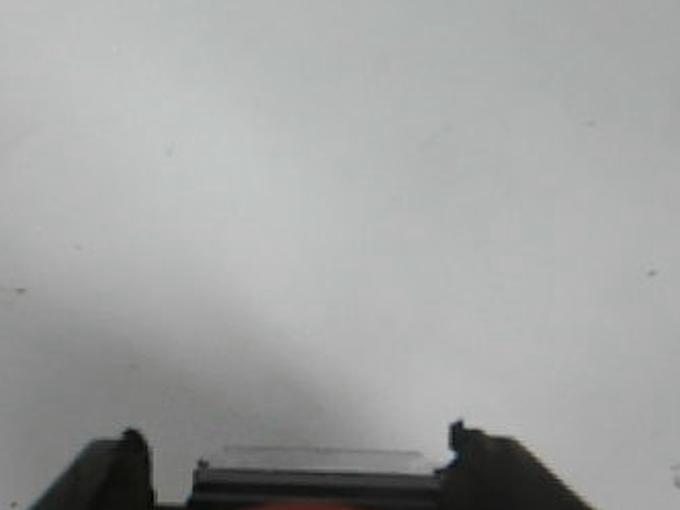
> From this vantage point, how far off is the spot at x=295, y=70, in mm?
212 millimeters
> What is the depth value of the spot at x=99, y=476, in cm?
11.1 centimeters
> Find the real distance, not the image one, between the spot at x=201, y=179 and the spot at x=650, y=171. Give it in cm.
10.2 centimeters
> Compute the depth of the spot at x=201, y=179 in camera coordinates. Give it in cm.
20.6 centimeters
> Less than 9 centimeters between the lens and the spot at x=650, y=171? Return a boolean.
false
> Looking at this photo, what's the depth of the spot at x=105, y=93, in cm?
20.2 centimeters
